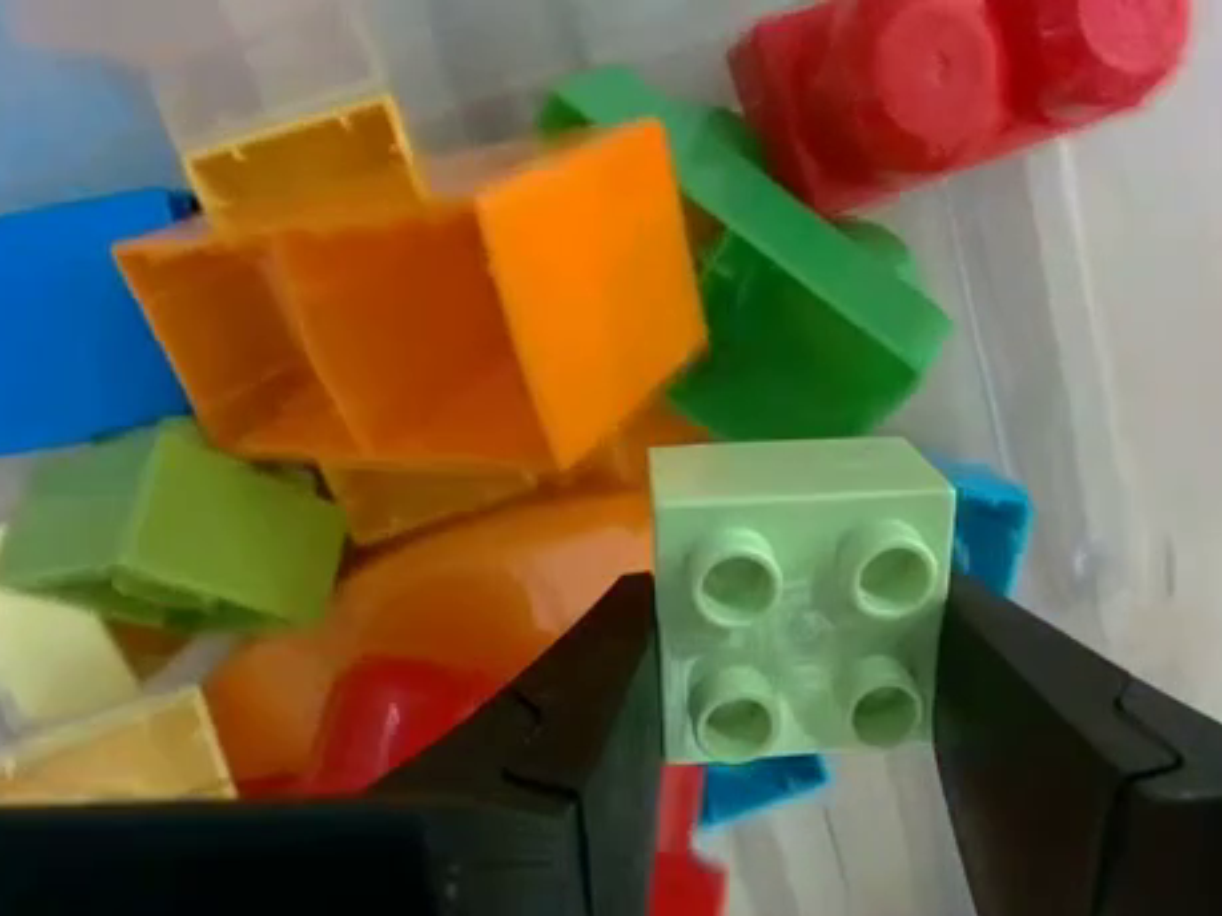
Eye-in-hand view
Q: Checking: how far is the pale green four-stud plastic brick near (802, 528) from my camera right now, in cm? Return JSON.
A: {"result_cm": 9.1}
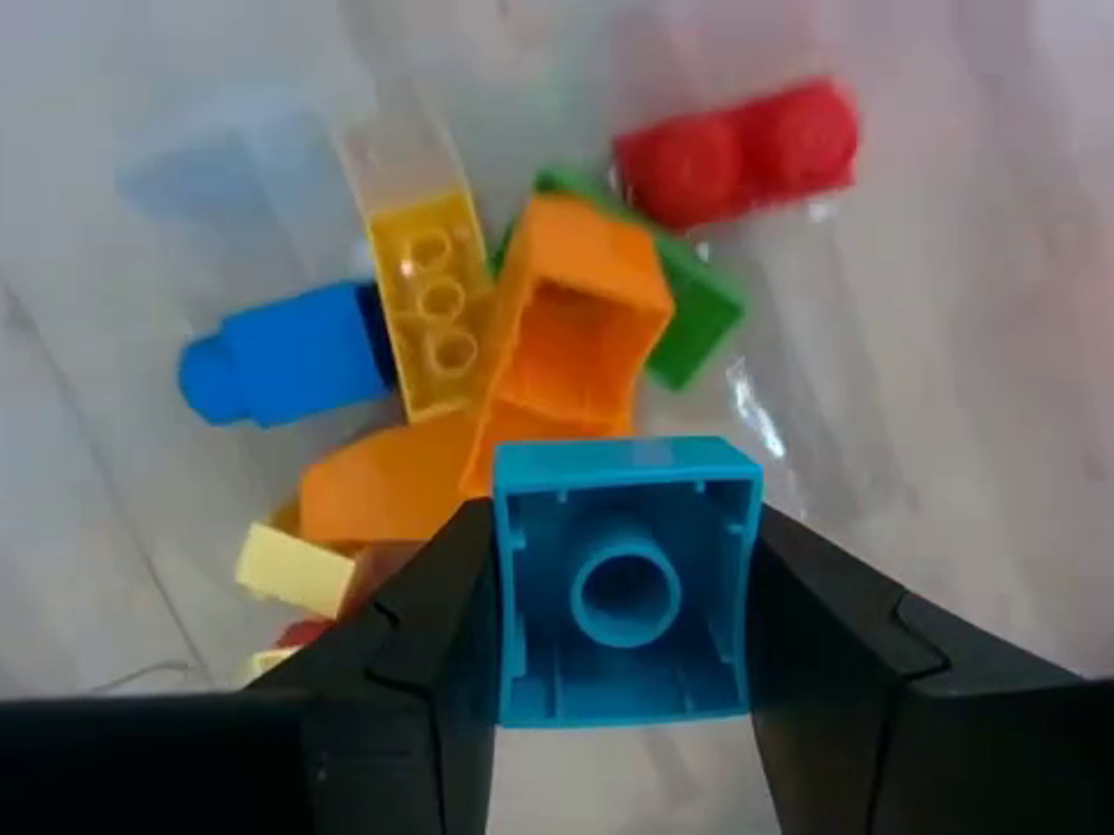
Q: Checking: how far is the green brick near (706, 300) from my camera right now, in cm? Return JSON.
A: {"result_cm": 19.8}
